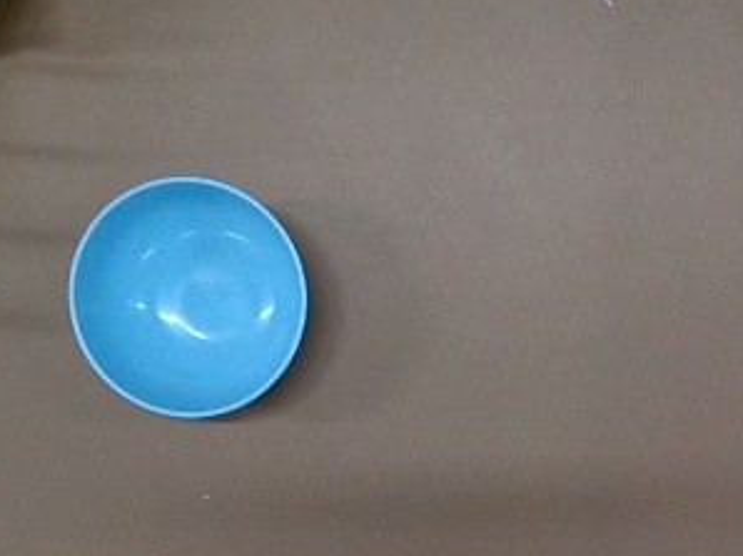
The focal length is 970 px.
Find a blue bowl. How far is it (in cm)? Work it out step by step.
Location: (185, 280)
Edge pixels: (189, 178), (189, 417)
Apparent size = 417 - 178 = 239 px
True size ≈ 13.6 cm
Distance from the camera = focal length · true size / apparent size = 970 · 13.6 / 239 = 55.2 cm
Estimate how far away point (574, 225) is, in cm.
58.6
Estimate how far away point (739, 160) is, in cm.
58.1
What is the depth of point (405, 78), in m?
0.580
